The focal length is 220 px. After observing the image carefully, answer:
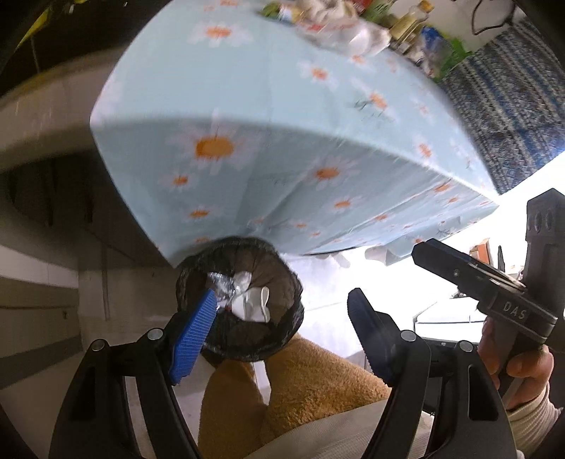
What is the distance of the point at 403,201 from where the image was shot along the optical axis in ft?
0.974

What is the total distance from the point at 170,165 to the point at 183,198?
0.064m

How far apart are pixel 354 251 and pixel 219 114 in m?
1.232

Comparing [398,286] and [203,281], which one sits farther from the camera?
[398,286]

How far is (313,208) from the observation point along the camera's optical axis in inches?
11.36

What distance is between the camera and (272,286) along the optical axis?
0.503 m

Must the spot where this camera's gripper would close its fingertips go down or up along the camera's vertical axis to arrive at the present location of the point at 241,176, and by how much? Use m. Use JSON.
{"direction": "up", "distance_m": 0.086}

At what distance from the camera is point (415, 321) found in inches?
51.73

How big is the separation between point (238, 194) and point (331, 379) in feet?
0.983

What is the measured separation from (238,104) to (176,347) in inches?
5.07

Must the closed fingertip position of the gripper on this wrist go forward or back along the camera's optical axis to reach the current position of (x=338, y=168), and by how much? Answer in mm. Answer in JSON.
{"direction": "forward", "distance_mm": 55}

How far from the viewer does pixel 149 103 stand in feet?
0.292

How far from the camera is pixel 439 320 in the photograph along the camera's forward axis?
1.095 m

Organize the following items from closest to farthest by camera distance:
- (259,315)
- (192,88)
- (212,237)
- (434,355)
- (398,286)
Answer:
(434,355) < (192,88) < (212,237) < (259,315) < (398,286)

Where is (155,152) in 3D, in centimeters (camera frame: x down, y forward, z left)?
(-5.5, 11.9, 8.5)

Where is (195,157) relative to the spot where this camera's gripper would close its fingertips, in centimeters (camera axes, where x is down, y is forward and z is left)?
(-9.0, 0.7, 6.2)

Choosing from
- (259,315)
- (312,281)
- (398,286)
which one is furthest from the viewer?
(398,286)

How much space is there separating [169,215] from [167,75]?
161 mm

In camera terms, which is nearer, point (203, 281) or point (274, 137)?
point (274, 137)

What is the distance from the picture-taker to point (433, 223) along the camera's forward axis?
0.519 m

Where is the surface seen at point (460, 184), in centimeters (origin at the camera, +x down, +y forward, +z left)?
(-7.9, 24.8, -27.2)

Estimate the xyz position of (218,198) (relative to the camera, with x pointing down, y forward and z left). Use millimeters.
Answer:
(-39, 216, 67)

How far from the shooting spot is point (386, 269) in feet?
4.291

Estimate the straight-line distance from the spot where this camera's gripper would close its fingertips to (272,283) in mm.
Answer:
378

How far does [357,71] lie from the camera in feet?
0.630

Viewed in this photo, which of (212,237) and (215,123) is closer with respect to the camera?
(215,123)

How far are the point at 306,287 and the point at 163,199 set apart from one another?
3.153 feet
